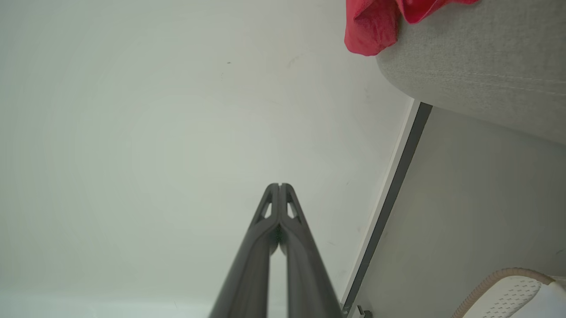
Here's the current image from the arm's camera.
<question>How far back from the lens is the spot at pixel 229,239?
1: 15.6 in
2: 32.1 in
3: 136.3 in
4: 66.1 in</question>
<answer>2</answer>
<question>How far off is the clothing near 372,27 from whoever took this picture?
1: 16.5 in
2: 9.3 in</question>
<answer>2</answer>
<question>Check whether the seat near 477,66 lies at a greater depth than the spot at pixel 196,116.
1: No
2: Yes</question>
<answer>1</answer>
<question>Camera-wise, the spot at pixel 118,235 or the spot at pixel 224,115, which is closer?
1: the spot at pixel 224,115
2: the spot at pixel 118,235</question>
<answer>1</answer>
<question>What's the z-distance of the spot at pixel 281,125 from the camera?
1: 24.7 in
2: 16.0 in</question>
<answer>1</answer>
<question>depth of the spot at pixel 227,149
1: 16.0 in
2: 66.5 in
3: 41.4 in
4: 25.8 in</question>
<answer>4</answer>
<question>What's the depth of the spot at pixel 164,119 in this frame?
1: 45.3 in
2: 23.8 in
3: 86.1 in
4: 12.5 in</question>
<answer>2</answer>
